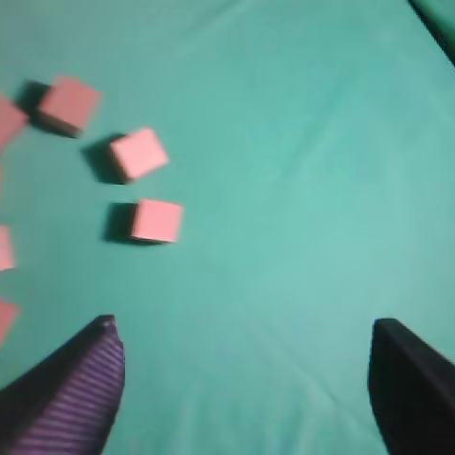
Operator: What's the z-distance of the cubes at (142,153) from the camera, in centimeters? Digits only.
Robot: 35.3
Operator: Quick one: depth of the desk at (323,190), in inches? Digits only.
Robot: 17.2
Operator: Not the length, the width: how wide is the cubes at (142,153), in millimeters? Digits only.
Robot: 37
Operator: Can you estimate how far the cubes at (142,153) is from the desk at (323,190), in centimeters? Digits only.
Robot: 17.4
